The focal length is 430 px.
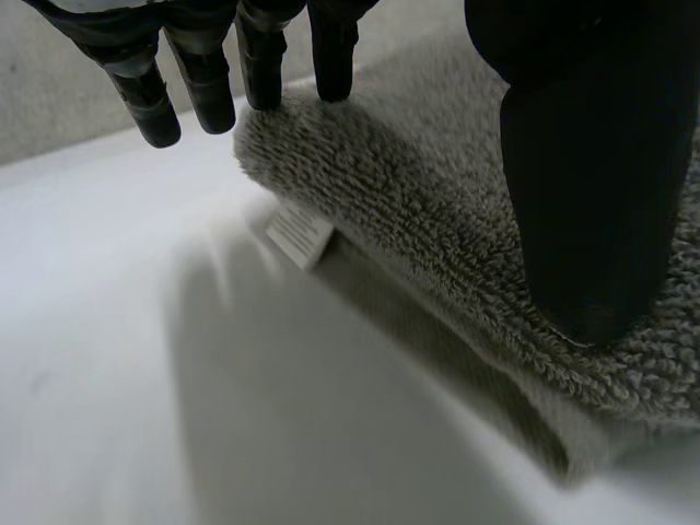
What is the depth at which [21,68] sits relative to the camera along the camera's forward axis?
0.51 m

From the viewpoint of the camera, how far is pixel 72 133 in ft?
1.83

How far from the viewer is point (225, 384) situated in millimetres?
229

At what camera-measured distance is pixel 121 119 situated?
573 mm

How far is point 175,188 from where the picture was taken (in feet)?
1.25

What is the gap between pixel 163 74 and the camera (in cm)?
57.0

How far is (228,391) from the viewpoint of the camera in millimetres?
226

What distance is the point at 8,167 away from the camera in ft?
1.60
